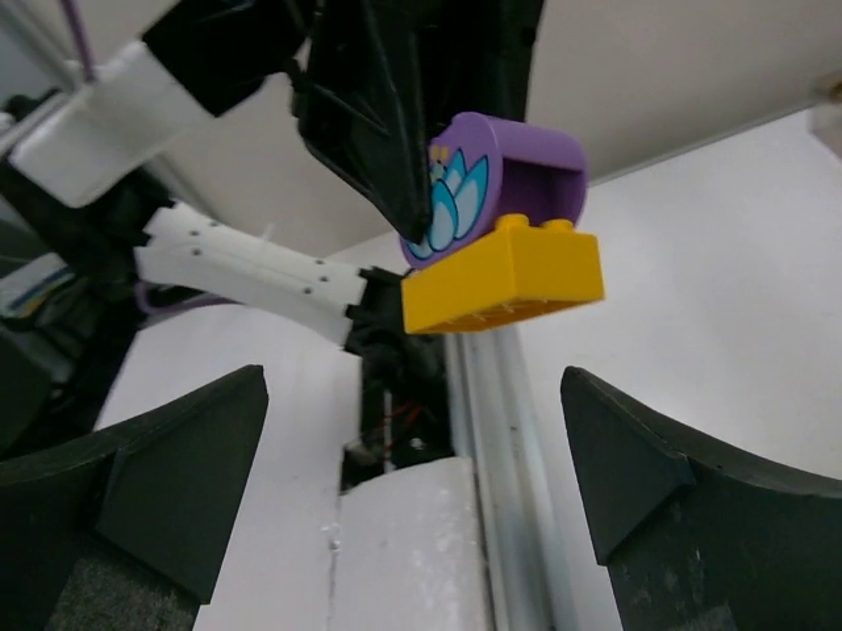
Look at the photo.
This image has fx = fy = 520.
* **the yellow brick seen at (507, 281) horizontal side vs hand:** right
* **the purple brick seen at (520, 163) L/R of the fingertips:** right
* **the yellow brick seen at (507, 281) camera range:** 13.5 cm
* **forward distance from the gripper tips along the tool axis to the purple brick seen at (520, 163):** 4.4 cm
